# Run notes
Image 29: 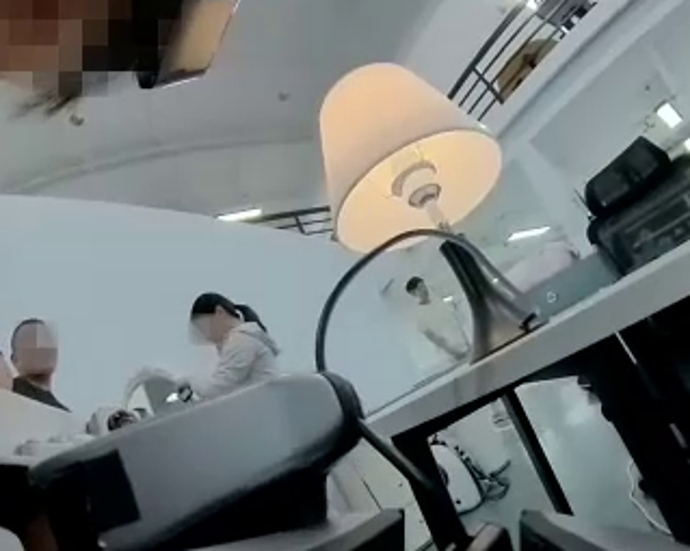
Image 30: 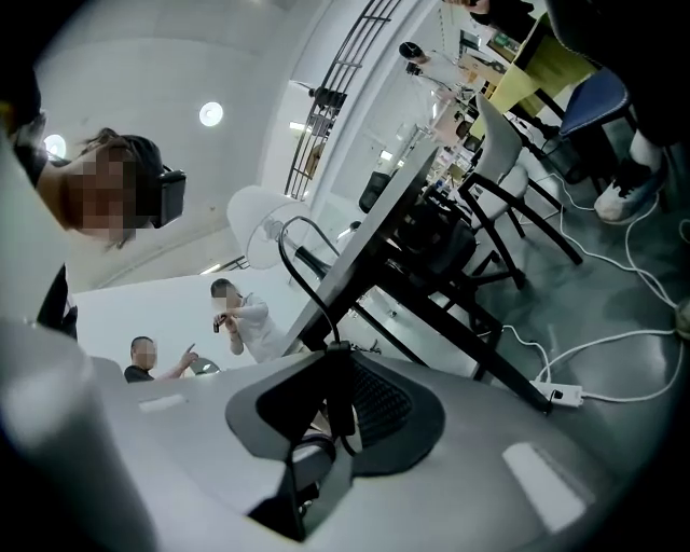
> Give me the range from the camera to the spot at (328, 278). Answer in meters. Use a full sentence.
From the viewpoint of this photo, the spot at (328, 278) is 0.18 m away.
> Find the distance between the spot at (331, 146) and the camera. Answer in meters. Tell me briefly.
The scene depth at the spot at (331, 146) is 2.66 m.
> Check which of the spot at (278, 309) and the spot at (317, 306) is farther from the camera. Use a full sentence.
Comparing the spot at (317, 306) and the spot at (278, 309), the more distant object is the spot at (278, 309).
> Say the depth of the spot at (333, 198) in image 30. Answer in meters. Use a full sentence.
The camera sees the spot at (333, 198) in image 30 at a depth of 3.28 m.
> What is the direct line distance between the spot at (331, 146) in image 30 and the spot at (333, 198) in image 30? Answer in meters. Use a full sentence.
Between the spot at (331, 146) in image 30 and the spot at (333, 198) in image 30, the distance is 1.06 m.
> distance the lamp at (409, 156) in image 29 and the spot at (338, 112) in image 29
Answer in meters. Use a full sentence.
Measured in 3D, the distance from the lamp at (409, 156) in image 29 to the spot at (338, 112) in image 29 is 0.09 m.
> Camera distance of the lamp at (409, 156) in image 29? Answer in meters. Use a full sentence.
Looking through the camera, the lamp at (409, 156) in image 29 is about 0.37 m away.
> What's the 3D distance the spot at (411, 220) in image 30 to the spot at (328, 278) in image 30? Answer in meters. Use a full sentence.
A string stretched from the spot at (411, 220) in image 30 to the spot at (328, 278) in image 30 would measure 1.13 m.
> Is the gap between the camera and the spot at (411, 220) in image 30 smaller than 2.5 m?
yes
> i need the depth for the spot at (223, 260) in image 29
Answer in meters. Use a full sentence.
The estimated depth of the spot at (223, 260) in image 29 from the camera is 2.40 m.
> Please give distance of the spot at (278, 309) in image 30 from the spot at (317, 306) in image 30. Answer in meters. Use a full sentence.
Between the spot at (278, 309) in image 30 and the spot at (317, 306) in image 30, the distance is 2.22 m.
